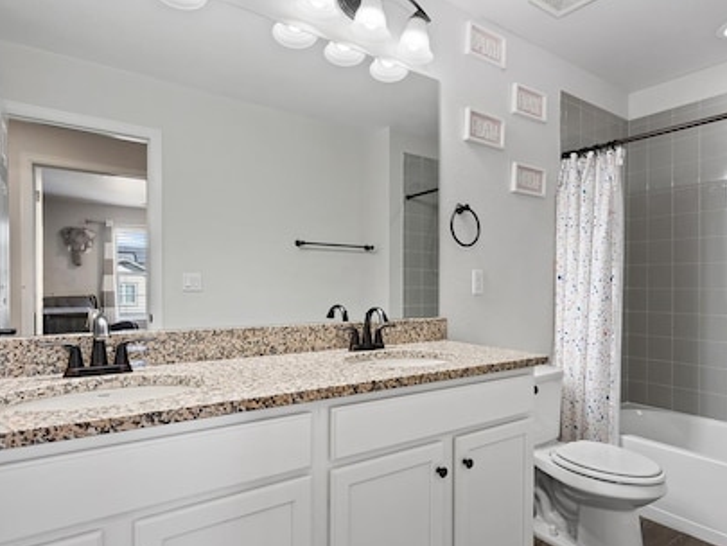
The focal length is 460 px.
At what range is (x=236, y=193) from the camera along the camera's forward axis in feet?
5.47

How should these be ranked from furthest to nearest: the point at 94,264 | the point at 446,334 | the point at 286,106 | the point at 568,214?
the point at 568,214 > the point at 446,334 > the point at 286,106 > the point at 94,264

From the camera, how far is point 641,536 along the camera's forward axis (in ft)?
6.10

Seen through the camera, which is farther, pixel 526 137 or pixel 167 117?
pixel 526 137

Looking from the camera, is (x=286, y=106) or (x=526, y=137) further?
(x=526, y=137)

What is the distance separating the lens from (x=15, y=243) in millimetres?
1376

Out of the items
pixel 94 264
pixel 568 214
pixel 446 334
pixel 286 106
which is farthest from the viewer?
pixel 568 214

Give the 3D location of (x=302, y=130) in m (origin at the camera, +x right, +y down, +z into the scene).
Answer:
(-0.22, -0.54, 1.80)

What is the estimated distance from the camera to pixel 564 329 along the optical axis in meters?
2.53

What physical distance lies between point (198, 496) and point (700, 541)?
2.18 metres

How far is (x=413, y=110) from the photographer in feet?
6.76

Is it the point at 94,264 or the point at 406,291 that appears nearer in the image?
the point at 94,264

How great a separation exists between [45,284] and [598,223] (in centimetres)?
241

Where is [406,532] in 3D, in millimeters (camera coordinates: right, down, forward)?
(134, 751, 1318)

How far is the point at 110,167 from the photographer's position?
58.4 inches

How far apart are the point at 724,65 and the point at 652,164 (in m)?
0.67

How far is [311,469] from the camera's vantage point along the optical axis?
1175 millimetres

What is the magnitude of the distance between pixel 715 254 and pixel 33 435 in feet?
10.6

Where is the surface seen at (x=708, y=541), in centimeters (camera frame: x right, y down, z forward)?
(155, 120, 188)

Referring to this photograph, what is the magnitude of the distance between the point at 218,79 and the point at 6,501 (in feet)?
4.31

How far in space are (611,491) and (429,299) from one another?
1057mm

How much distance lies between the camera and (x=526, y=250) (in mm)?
2437

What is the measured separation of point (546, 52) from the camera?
8.31 ft
